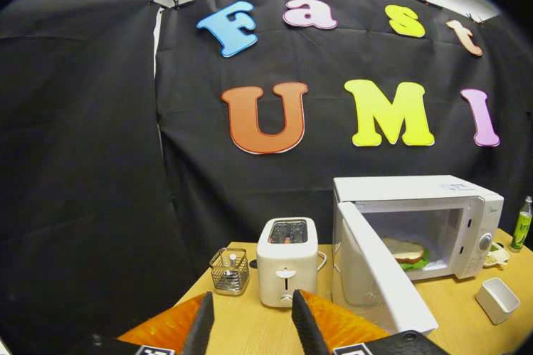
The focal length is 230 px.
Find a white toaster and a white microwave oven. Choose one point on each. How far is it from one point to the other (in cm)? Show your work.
White toaster: at (288, 260), depth ≈ 37.6 cm
White microwave oven: at (422, 188), depth ≈ 41.3 cm
Difference across the image ≈ 35.0 cm
Depth difference = 41.3 − 37.6 = 3.7 cm
Total distance = √(difference across the image² + depth difference²) = √(35.0² + 3.7²) = 35.2 cm
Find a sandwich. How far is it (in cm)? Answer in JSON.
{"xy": [406, 252], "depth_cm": 41.1}
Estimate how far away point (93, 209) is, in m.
0.567
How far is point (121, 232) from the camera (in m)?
0.641
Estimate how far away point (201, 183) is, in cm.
79.8
